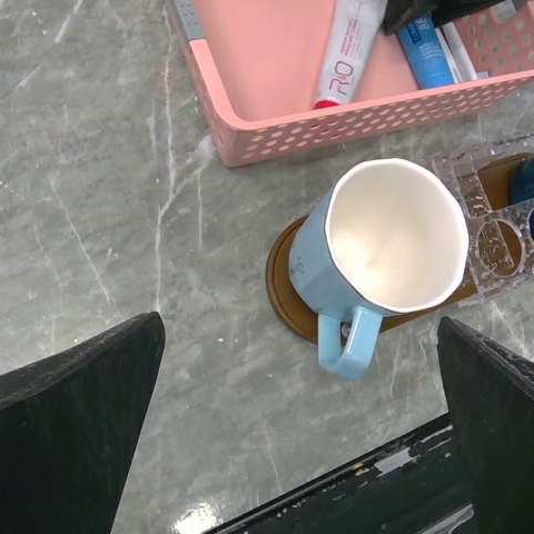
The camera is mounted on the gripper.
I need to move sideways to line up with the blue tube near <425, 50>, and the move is 4 in right.
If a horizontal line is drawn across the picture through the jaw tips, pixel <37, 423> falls below it.
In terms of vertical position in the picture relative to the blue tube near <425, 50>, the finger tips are further down.
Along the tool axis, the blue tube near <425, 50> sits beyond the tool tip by 13 in.
